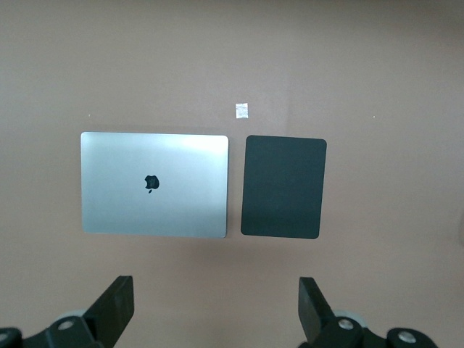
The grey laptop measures 8 inches across.
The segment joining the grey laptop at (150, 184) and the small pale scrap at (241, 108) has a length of 10 inches.
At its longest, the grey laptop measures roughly 12 inches.
